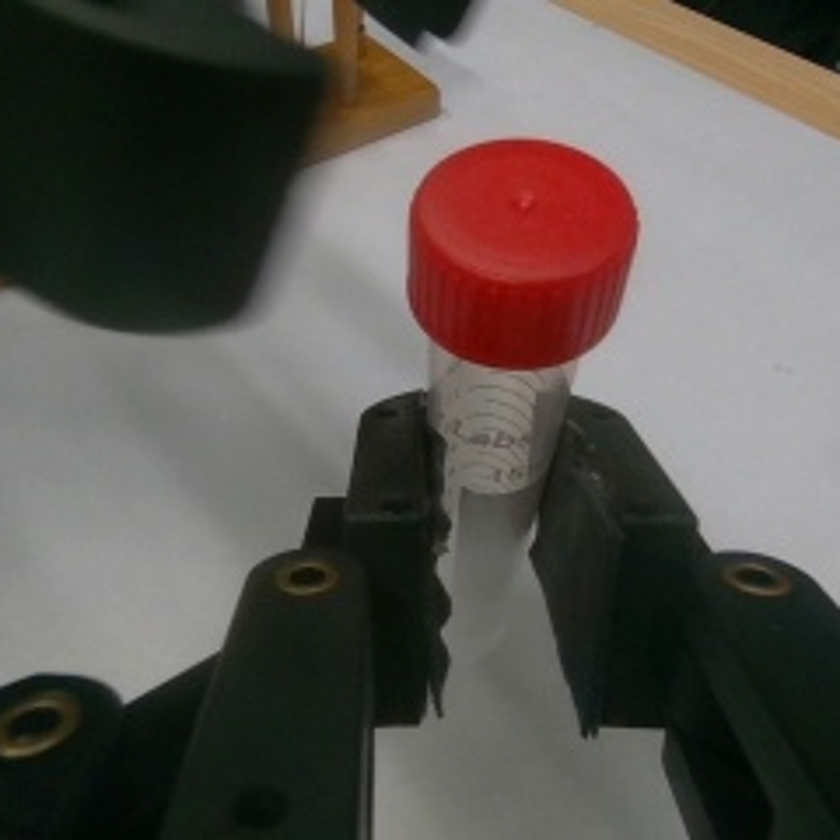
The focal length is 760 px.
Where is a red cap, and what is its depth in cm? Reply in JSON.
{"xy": [523, 218], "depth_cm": 5.6}
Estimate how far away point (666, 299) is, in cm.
29.2
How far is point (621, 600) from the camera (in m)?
0.075
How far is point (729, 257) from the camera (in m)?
0.307
